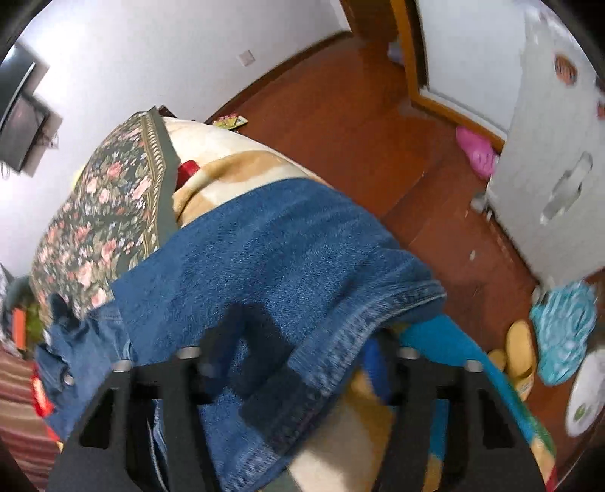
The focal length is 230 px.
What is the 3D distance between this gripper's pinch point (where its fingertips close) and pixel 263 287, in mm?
24

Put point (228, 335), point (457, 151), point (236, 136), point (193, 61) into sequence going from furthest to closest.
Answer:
point (193, 61) > point (457, 151) > point (236, 136) > point (228, 335)

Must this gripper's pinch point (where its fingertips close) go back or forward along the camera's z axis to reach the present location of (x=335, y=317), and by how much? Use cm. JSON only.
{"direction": "back", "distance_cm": 2.4}

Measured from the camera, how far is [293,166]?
0.639ft

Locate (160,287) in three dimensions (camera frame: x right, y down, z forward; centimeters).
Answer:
(-9.8, 2.7, 14.8)

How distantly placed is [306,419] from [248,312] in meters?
0.065

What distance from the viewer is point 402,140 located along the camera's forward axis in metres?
0.750

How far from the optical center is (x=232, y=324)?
0.313 feet

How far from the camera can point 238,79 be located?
3.898 feet

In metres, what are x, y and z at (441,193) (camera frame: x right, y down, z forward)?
(0.469, -0.180, 0.628)

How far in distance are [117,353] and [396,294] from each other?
10.10 inches

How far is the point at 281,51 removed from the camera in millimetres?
1173

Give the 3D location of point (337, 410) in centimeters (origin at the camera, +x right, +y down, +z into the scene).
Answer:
(2.0, 7.6, 9.1)

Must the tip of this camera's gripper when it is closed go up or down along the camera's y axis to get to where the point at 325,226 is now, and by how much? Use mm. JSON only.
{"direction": "up", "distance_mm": 52}

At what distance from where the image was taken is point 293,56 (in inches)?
48.59

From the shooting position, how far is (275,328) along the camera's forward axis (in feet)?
0.385

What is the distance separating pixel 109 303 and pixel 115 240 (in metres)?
0.108

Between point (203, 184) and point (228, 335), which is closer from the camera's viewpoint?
point (228, 335)

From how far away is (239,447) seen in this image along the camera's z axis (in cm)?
8.6

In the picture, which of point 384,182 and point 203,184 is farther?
point 384,182

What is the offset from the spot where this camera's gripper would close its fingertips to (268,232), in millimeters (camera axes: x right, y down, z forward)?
(-18, -48, 20)

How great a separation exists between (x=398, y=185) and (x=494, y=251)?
0.385 m

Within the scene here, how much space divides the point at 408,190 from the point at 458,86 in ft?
1.533

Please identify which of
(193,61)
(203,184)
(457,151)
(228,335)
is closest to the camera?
(228,335)

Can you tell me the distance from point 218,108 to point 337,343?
1606 millimetres

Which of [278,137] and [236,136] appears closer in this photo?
[236,136]

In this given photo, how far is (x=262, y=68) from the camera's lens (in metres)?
1.214
